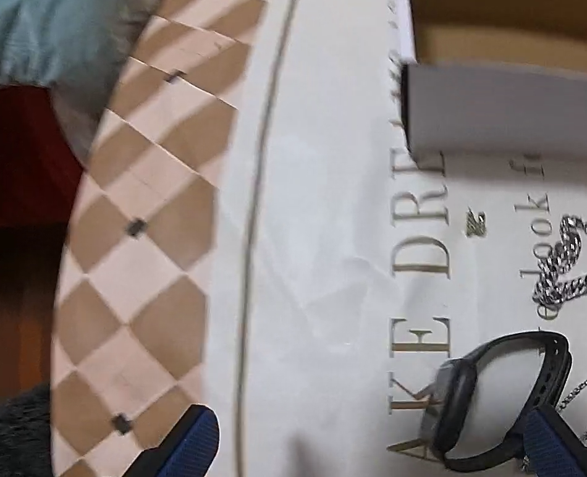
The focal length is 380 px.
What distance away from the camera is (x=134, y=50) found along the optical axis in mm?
303

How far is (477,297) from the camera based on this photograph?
0.158 meters

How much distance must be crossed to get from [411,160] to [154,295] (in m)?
0.159

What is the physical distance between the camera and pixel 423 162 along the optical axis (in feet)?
0.615

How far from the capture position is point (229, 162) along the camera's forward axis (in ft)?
0.726

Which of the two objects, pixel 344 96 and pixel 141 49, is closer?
pixel 344 96

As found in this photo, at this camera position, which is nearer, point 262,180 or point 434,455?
point 434,455

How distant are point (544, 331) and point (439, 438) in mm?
71

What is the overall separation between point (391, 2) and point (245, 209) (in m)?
0.188

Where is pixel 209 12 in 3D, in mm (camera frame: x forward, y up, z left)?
(289, 201, 83)

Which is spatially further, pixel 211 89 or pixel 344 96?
pixel 211 89

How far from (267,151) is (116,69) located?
0.856ft

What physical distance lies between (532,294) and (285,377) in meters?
0.125

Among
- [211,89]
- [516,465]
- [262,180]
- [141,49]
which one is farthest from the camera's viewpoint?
[141,49]

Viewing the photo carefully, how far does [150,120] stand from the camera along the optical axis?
0.257 m

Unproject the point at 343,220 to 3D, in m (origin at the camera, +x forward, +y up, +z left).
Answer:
(0.189, 0.009, -0.025)

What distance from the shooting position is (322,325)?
0.175 metres

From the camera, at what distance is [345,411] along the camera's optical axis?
159mm

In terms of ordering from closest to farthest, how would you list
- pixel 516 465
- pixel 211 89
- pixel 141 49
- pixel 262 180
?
pixel 516 465
pixel 262 180
pixel 211 89
pixel 141 49

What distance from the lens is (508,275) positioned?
0.516ft

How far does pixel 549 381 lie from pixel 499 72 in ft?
0.438

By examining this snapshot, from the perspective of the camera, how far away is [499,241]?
16.4 cm

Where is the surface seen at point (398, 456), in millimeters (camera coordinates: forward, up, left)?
(146, -98, -45)
